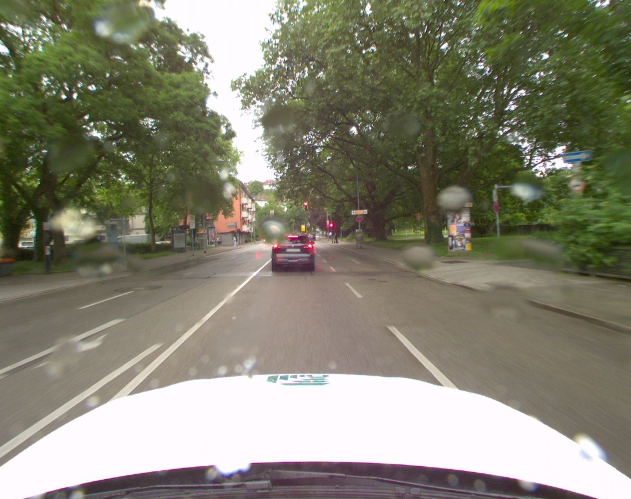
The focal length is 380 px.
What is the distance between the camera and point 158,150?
2425 cm

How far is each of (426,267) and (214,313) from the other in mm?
11683

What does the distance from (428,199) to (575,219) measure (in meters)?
19.2

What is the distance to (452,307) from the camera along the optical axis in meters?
7.80

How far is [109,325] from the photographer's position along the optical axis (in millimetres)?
6667

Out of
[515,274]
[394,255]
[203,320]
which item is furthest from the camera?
[394,255]

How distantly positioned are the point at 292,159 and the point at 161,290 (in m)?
25.1

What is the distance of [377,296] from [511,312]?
2922 mm

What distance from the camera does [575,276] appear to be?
10712 mm

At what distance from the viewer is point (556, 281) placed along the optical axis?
33.4 feet

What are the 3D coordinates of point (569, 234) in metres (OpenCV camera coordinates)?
(6.98, -0.44, 11.00)

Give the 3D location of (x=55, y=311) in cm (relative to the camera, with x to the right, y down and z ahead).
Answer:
(-588, 138, 832)

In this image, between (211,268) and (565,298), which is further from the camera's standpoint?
(211,268)

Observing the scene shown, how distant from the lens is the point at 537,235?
1920 centimetres

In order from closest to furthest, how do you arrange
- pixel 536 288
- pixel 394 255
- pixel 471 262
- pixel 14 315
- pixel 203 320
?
pixel 203 320 < pixel 14 315 < pixel 536 288 < pixel 471 262 < pixel 394 255

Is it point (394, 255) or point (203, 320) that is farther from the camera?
point (394, 255)

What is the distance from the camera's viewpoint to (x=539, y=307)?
307 inches

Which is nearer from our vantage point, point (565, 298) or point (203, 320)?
point (203, 320)

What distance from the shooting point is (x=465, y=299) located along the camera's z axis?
8807 millimetres

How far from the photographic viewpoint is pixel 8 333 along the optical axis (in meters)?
6.42

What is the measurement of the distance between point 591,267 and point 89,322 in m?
12.0

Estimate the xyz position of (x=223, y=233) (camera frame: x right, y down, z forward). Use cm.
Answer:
(-1750, -301, 7062)

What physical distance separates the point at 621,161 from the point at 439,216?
18.3 m
